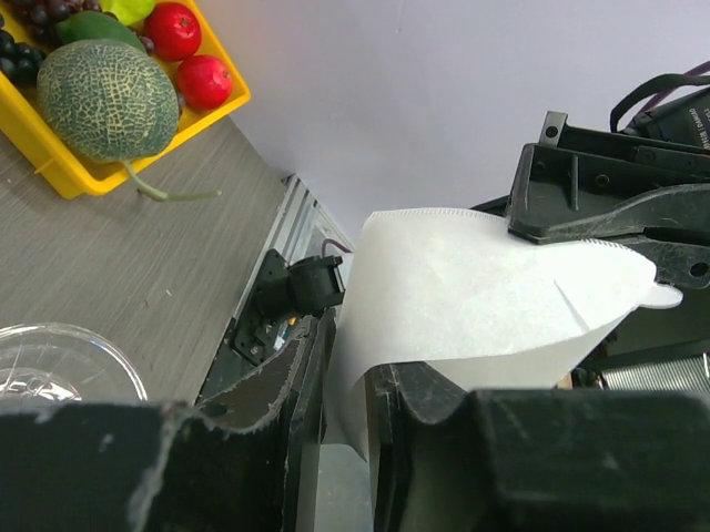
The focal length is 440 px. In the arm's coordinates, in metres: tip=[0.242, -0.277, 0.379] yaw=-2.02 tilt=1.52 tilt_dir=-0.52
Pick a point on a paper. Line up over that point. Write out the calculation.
Paper: pixel (504, 310)
Going straight down, the gripper lands at: (346, 321)
Gap right in the picture ≈ 0.018 m
Gap up in the picture ≈ -0.003 m
Picture right, in the arm's axes = (cos(yaw), sin(yaw)) = (cos(-2.02), sin(-2.02)) = (-0.434, -0.901)
Picture up, in the arm's axes = (-sin(yaw), cos(yaw)) = (0.901, -0.434)
Move = gap right × picture right + gap up × picture up = 0.018 × (-0.434, -0.901) + (-0.003) × (0.901, -0.434) = (-0.011, -0.015) m
Goal = tip + move = (0.242, -0.277) + (-0.011, -0.015) = (0.231, -0.292) m
Distance to move = √((-0.011)² + (-0.015)²) = 0.019 m
Lined up before moving (within 0.02 m)? 0.019 < 0.02, so yes
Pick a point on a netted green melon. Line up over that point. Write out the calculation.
Netted green melon: pixel (107, 99)
Going straight down, the gripper lands at: (346, 321)
Gap right in the picture ≈ -0.043 m
Gap up in the picture ≈ 0.268 m
Picture right, in the arm's axes = (cos(yaw), sin(yaw)) = (cos(-2.02), sin(-2.02)) = (-0.434, -0.901)
Picture up, in the arm's axes = (-sin(yaw), cos(yaw)) = (0.901, -0.434)
Move = gap right × picture right + gap up × picture up = -0.043 × (-0.434, -0.901) + 0.268 × (0.901, -0.434) = (0.260, -0.078) m
Goal = tip + move = (0.242, -0.277) + (0.260, -0.078) = (0.502, -0.355) m
Distance to move = √(0.260² + (-0.078)²) = 0.271 m
Lined up before moving (within 0.02 m)? 0.271 ≥ 0.02, so no
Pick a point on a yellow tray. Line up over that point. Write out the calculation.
Yellow tray: pixel (74, 176)
Going straight down, the gripper lands at: (346, 321)
Gap right in the picture ≈ -0.019 m
Gap up in the picture ≈ 0.237 m
Picture right, in the arm's axes = (cos(yaw), sin(yaw)) = (cos(-2.02), sin(-2.02)) = (-0.434, -0.901)
Picture up, in the arm's axes = (-sin(yaw), cos(yaw)) = (0.901, -0.434)
Move = gap right × picture right + gap up × picture up = -0.019 × (-0.434, -0.901) + 0.237 × (0.901, -0.434) = (0.222, -0.086) m
Goal = tip + move = (0.242, -0.277) + (0.222, -0.086) = (0.464, -0.363) m
Distance to move = √(0.222² + (-0.086)²) = 0.238 m
Lined up before moving (within 0.02 m)? 0.238 ≥ 0.02, so no
